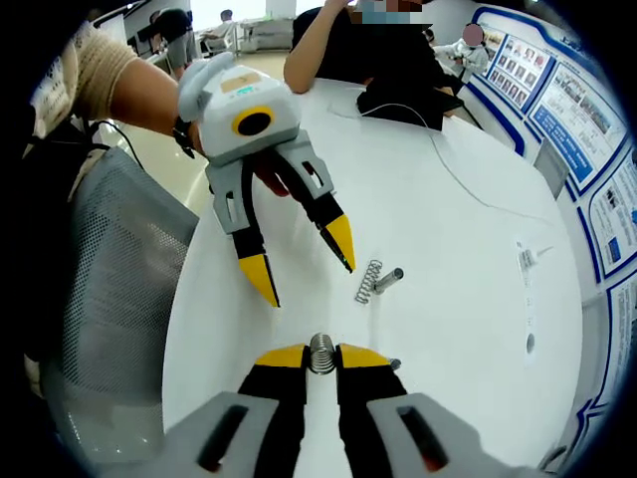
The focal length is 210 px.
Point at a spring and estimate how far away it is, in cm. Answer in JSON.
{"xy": [372, 273], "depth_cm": 24.6}
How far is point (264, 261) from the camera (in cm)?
15.7
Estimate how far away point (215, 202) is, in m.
0.151
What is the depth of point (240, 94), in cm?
9.2
